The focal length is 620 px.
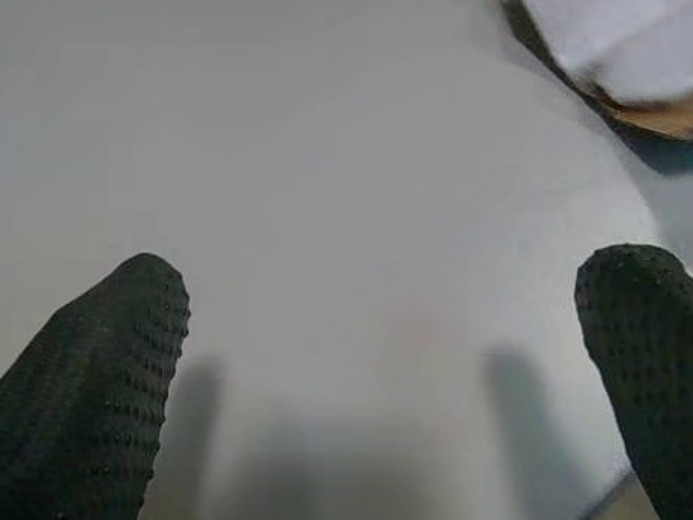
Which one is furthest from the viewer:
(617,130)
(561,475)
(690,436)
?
(617,130)

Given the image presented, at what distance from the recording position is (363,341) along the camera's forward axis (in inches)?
6.13

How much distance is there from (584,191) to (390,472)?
0.11 metres

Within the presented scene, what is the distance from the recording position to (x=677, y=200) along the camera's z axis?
184 millimetres

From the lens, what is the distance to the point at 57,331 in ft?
0.23

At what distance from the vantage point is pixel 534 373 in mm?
147

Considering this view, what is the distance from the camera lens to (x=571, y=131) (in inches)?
8.32

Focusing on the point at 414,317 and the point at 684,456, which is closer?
the point at 684,456

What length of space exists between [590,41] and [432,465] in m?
0.18

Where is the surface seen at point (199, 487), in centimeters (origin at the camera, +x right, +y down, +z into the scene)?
(-3.2, 4.9, 13.3)

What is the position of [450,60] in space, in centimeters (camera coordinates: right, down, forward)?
(4.2, -8.2, 24.9)

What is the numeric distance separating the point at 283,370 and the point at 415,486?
4.2cm

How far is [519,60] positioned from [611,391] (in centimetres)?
18.5

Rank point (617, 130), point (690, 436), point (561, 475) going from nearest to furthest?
point (690, 436), point (561, 475), point (617, 130)

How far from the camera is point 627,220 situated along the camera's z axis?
180 millimetres

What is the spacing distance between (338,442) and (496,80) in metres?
0.16

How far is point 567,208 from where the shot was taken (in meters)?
0.19

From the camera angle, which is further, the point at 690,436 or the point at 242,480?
the point at 242,480

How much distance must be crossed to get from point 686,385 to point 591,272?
0.089 ft

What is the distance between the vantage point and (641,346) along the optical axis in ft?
0.27

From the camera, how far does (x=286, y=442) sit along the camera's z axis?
0.14 meters

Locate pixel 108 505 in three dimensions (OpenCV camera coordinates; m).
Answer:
(-0.026, 0.027, 0.069)
